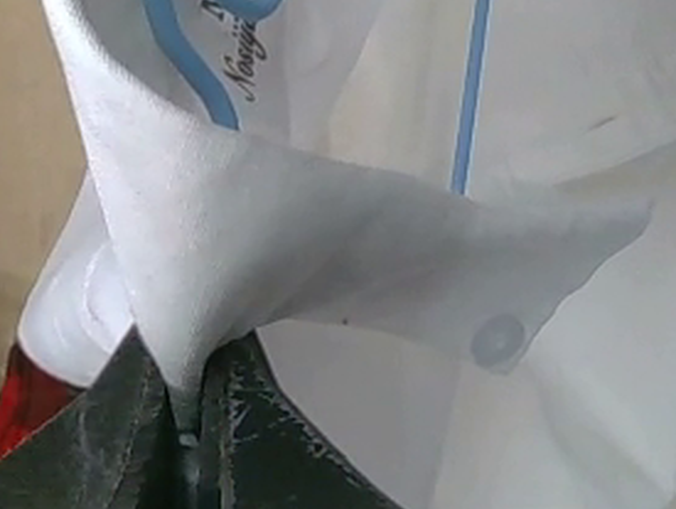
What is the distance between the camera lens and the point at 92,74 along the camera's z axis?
0.105m

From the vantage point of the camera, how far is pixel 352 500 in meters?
0.082

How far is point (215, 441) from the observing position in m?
0.095

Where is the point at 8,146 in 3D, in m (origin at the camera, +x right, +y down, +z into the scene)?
(-0.173, -0.056, 0.485)

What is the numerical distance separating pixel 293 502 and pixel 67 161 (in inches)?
16.53

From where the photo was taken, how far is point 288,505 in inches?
3.12

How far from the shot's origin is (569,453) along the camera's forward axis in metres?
0.340

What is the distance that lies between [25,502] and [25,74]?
44.0cm

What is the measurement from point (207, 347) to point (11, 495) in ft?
0.154

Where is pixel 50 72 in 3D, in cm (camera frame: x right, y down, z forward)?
(-14.8, -9.3, 47.5)

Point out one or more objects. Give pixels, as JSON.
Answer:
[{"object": "shirt", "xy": [632, 195]}]

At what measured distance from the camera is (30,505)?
0.252 ft

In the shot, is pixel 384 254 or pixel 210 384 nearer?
pixel 210 384

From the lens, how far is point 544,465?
13.37 inches

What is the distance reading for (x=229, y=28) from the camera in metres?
0.149

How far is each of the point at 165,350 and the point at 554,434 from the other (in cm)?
24.7
